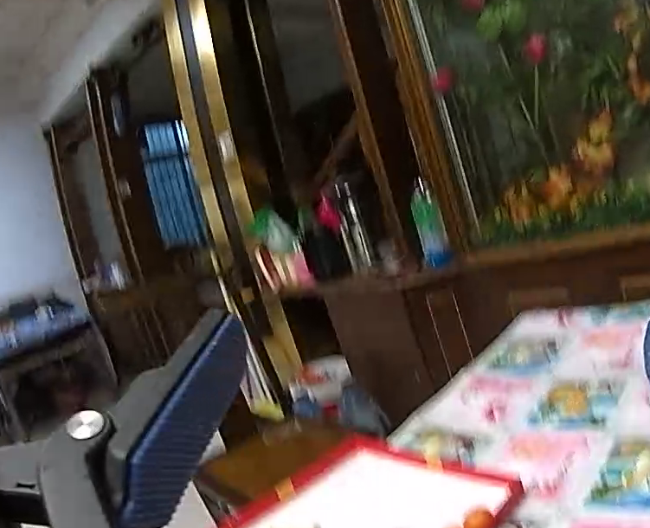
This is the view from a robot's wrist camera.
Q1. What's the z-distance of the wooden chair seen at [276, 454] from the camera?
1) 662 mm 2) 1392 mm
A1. 2

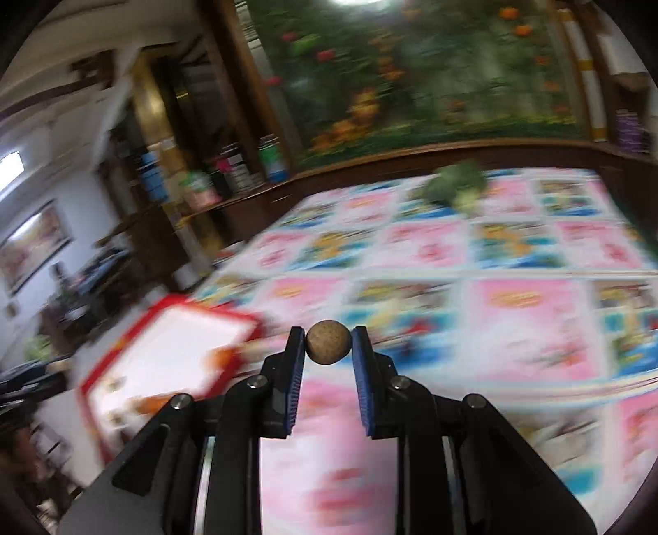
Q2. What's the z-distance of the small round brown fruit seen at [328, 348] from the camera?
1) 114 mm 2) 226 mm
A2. 1

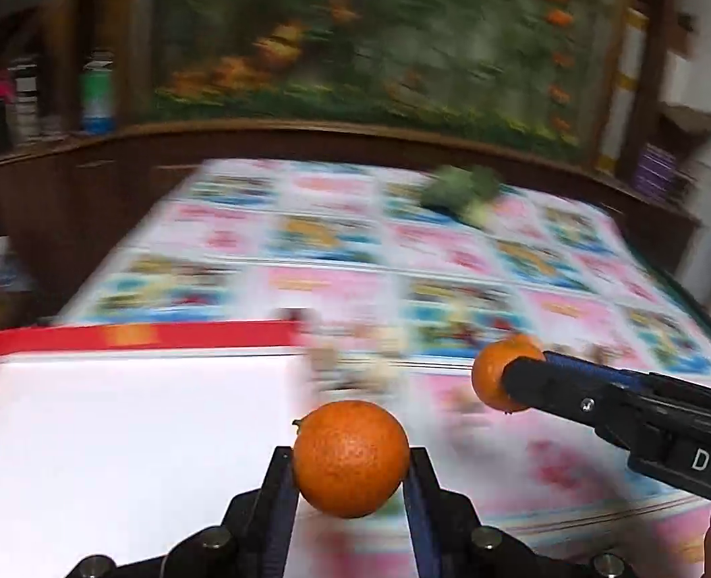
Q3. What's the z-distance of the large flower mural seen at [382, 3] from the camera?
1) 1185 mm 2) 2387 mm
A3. 1

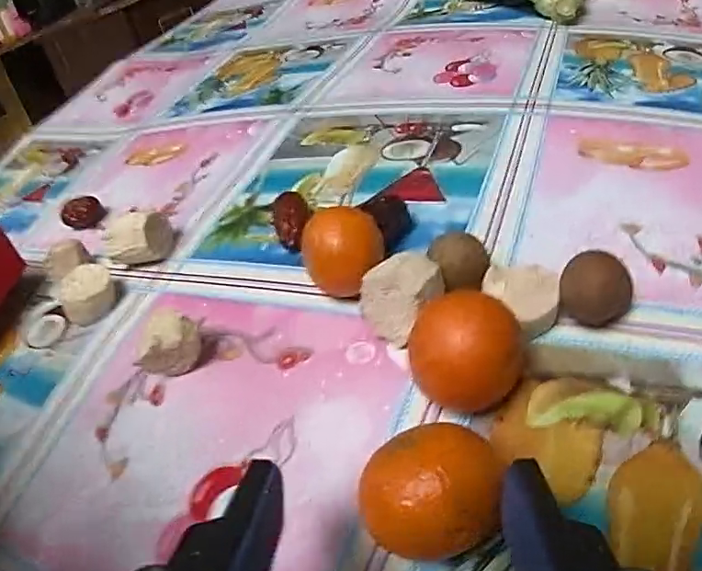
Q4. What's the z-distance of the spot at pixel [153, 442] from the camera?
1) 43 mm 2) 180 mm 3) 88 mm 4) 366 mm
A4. 2

